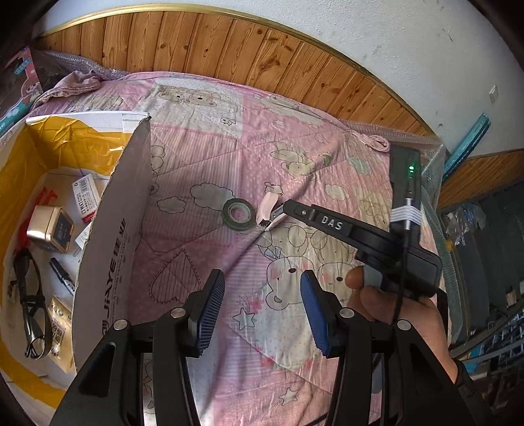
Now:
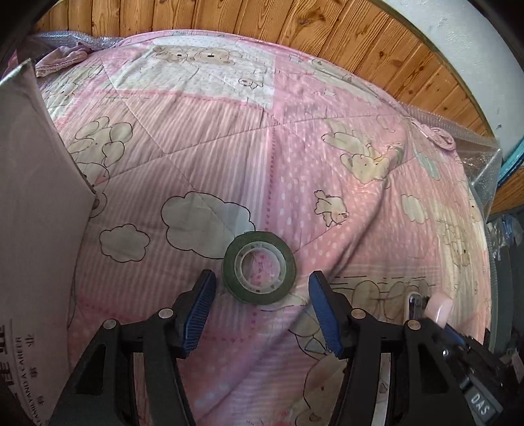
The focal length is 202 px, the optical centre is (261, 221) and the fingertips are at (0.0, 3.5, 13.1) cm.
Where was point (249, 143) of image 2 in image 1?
[229, 159]
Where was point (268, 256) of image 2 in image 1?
[243, 209]
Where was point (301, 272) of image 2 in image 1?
[258, 218]
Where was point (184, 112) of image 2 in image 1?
[192, 141]
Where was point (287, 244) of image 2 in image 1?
[250, 204]
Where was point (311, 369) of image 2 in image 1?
[269, 265]
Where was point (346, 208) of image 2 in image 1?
[282, 190]
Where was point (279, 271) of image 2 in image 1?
[248, 215]
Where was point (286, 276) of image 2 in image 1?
[251, 217]
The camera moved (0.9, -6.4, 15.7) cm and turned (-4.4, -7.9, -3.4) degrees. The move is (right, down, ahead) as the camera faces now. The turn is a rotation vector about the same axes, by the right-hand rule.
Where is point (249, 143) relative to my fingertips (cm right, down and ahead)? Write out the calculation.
Same point in image 1: (229, 159)
Lens distortion: too large to triangulate
Depth: about 17.5 cm
Right of the camera: about -1.1 cm
Down from the camera: about -7.2 cm
Offset = (right, down, depth) - fingertips = (-1.1, -7.2, 17.5) - (0.0, 3.5, 13.1) = (-1.1, -10.7, 4.4) cm
Would closing now pinch that exact spot? no
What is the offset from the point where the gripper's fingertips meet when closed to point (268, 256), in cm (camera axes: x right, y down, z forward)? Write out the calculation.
Same point in image 1: (243, 209)
Lens distortion: small
With the camera's turn undone = (243, 209) rotated by (4.4, 7.9, 3.4) degrees = (272, 193)
Shift in y = 193 - 256 = -63 px
Pixels from centre = 193 - 221 = -28 px
Depth = (focal length * move down - pixels from centre * move ahead) / shift = (202 * (-6.4) - (-28) * 15.7) / (-63) = (-1292.8 - (-439.6)) / (-63) = -853.2 / (-63) = 13.5 cm
Right of the camera = (x - centre x) * depth / focal length = (268 - 261) * 13.5 / 202 = 0.5 cm
Down from the camera = (y - centre y) * depth / focal length = (256 - 221) * 13.5 / 202 = 2.3 cm
Offset = (right, down, depth) - fingertips = (0.5, 2.3, 13.5) - (0.0, 3.5, 13.1) = (0.5, -1.2, 0.4) cm
Would closing now pinch that exact spot? maybe
